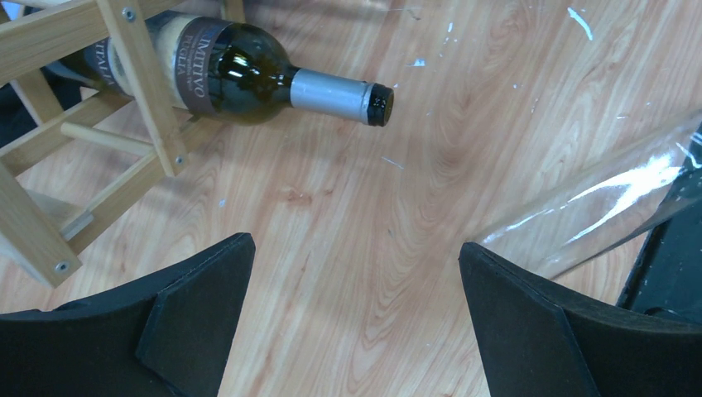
How far forward is the dark green wine bottle at (235,78), measured from the fingertips along where the gripper points, in m? Format: JSON
=> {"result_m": 0.137}
Please estimate the fingertips' distance from the wine rack at (50,227). In m, please. Format: JSON
=> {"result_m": 0.173}
aligned with the dark green wine bottle at (235,78) within 0.043 m? Format: JSON
=> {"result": false}
